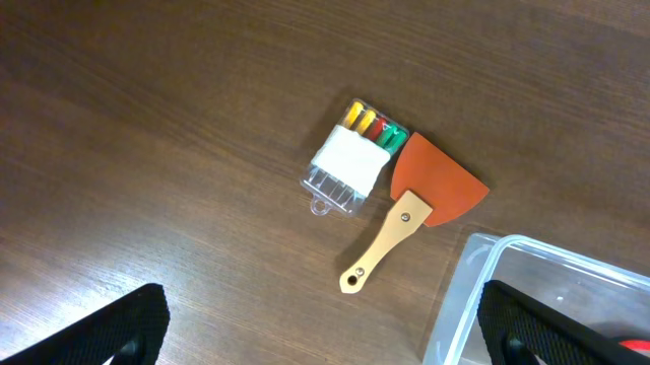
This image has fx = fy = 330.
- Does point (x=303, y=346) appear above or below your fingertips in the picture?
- Point (x=303, y=346) appears below the fingertips in the picture.
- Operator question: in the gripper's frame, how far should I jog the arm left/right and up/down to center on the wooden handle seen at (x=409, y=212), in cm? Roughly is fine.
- Shift 9 cm right and 11 cm down.
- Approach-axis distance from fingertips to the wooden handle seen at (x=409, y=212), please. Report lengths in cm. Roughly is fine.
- The wooden handle seen at (x=409, y=212): 23 cm.
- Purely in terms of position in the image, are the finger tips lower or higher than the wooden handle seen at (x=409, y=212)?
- In the image, the finger tips appear lower than the wooden handle seen at (x=409, y=212).
